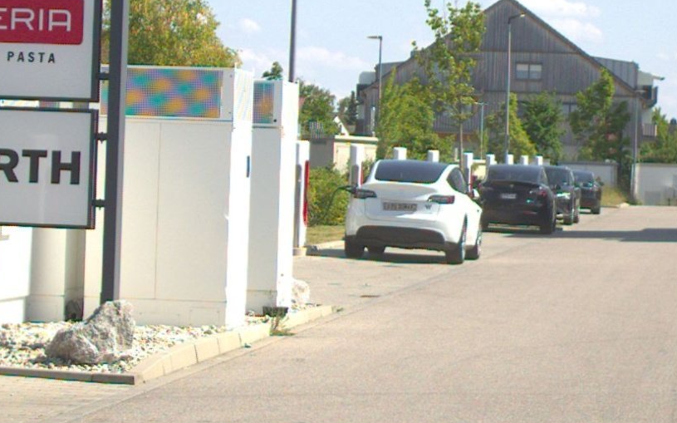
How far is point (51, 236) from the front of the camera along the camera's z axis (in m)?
24.3

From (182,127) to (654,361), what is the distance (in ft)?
15.7

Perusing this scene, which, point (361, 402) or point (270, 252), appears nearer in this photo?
point (361, 402)

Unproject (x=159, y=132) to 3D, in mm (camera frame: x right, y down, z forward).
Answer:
(-1538, -678, 24505)

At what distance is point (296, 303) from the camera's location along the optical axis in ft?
88.8

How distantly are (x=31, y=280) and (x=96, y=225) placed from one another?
7.57 ft

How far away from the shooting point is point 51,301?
2463 centimetres

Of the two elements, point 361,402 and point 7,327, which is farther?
point 7,327

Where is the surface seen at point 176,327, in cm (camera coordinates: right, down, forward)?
(-135, 97, 2371)

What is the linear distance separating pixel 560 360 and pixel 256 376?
3006 mm

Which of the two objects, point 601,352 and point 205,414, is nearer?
point 205,414

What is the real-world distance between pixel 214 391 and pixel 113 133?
296 centimetres

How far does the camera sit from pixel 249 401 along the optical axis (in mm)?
18600

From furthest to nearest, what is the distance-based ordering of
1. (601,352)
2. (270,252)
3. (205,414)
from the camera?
(270,252) > (601,352) > (205,414)

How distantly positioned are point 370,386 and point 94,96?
3402 millimetres

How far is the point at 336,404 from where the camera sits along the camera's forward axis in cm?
1828

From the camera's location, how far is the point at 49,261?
24267mm

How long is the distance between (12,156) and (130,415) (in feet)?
14.6

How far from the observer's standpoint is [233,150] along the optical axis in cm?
2443

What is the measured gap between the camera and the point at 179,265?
24.5m

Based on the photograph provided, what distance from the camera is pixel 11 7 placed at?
70.6ft

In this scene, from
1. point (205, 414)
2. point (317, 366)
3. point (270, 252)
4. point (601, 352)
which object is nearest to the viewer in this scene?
point (205, 414)

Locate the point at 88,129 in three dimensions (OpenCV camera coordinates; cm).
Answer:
(-189, -62, 2143)
